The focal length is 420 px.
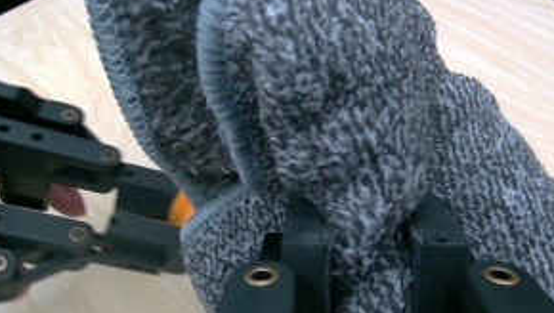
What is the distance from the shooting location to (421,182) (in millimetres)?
77

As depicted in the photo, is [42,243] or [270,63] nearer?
[270,63]

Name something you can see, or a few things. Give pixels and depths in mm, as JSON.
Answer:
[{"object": "grey terry cloth", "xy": [365, 115], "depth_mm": 72}]

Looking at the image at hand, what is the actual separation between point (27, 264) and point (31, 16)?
0.376 meters

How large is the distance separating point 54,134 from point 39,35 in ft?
1.001

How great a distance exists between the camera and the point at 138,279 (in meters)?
0.251

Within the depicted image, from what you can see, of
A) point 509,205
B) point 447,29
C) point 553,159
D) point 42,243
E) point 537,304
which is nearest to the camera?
point 537,304

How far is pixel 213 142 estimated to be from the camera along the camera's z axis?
0.291 feet

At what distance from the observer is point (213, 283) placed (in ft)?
0.303

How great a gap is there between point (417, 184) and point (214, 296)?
51 mm

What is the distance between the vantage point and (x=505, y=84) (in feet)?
1.021

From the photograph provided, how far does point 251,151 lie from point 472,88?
0.181 feet

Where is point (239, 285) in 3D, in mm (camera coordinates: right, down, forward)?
(-6, 21, 67)

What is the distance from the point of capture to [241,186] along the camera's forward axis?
9.0 centimetres

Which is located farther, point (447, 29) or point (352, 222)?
point (447, 29)

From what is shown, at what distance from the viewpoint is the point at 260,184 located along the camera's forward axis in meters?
0.087

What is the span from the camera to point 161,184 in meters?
0.168

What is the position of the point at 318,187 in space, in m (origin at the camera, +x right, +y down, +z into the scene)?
(0.008, 0.006, 0.077)
